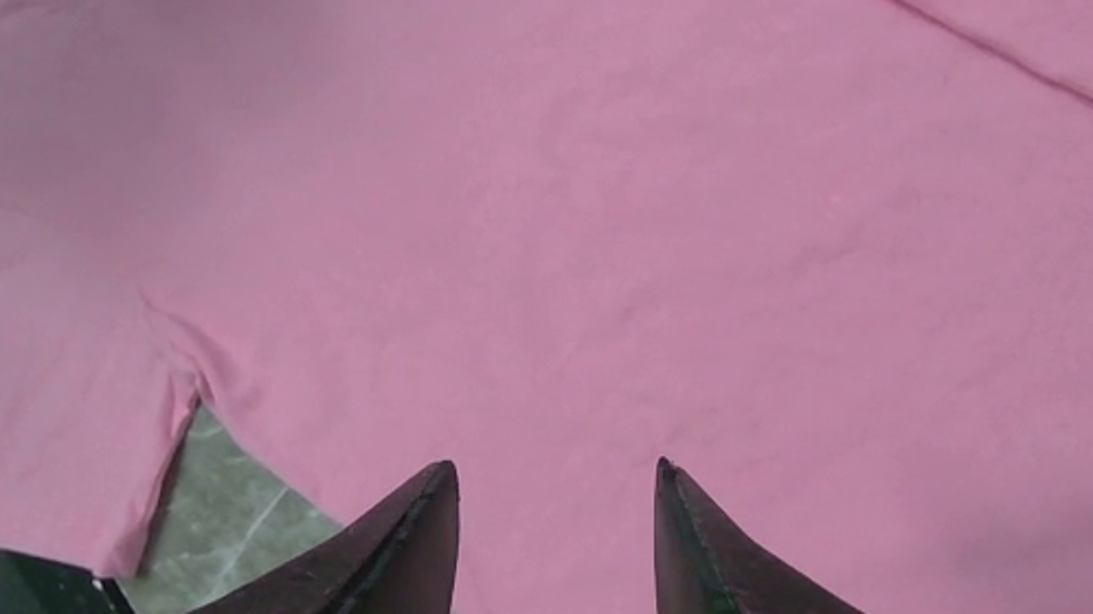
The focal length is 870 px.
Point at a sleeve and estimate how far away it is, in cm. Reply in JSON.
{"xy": [42, 408], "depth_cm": 42.9}
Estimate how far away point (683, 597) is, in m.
0.103
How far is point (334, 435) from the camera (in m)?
0.380
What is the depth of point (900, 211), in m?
0.317
